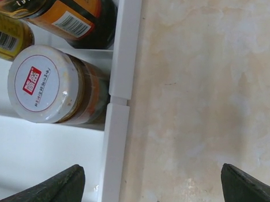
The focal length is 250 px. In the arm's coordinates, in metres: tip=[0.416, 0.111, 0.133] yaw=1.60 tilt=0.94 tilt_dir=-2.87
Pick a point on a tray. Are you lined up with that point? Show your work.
Tray: at (113, 139)
Going straight down, the gripper lands at: (190, 158)
Error right in the picture ~ -0.071 m
Error up in the picture ~ 0.020 m
Picture right, in the arm's axes = (cos(yaw), sin(yaw)) = (cos(1.60), sin(1.60)) = (-0.029, 1.000)
Picture up, in the arm's axes = (-sin(yaw), cos(yaw)) = (-1.000, -0.029)
Move = error right * picture right + error up * picture up = -0.071 * (-0.029, 1.000) + 0.020 * (-1.000, -0.029) = (-0.018, -0.072) m
Target = tip + move = (0.416, 0.111) + (-0.018, -0.072) = (0.398, 0.039) m
Length of the move = sqrt((-0.018)**2 + (-0.072)**2) = 0.074 m
Lined up (within 0.02 m)? 0.074 >= 0.02, so no
